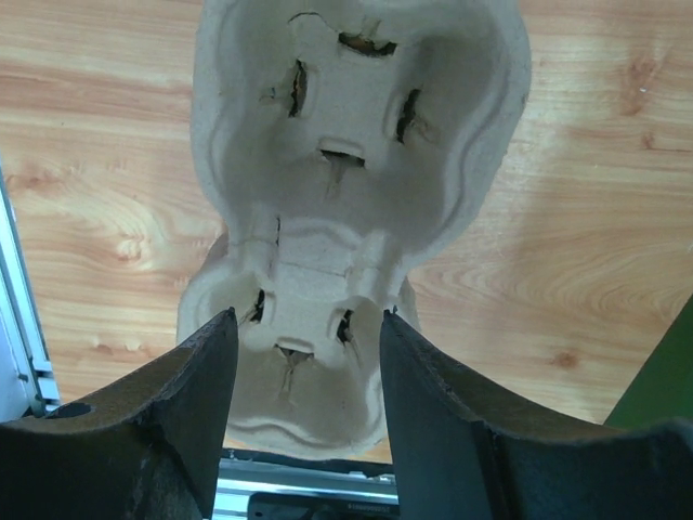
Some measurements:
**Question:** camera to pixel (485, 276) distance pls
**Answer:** Maybe 281 mm.

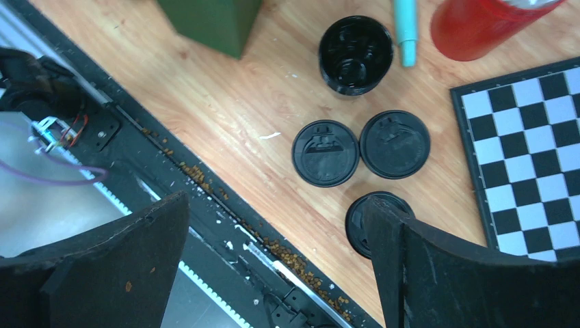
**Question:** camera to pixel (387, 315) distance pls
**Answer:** Maybe 112 mm.

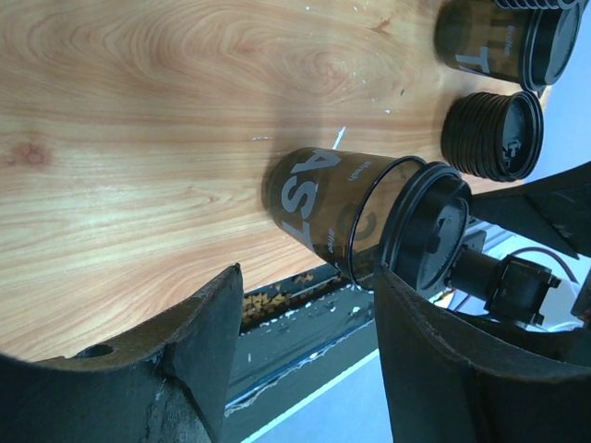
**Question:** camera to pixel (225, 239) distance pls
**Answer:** Maybe 278 mm.

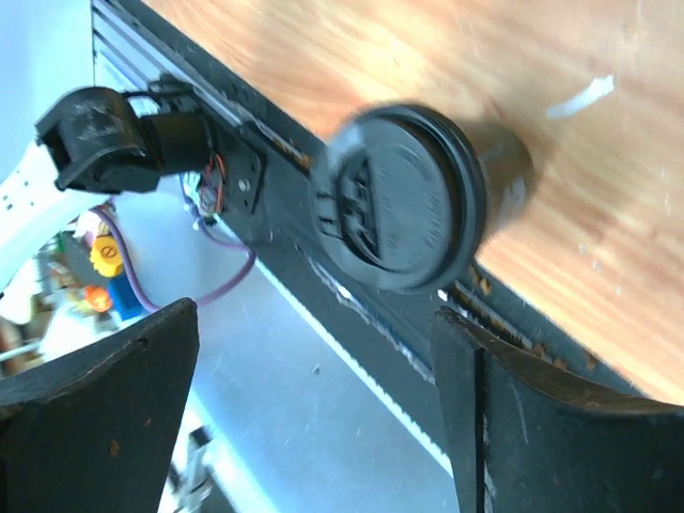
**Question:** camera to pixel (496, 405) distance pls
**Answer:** Maybe 89 mm.

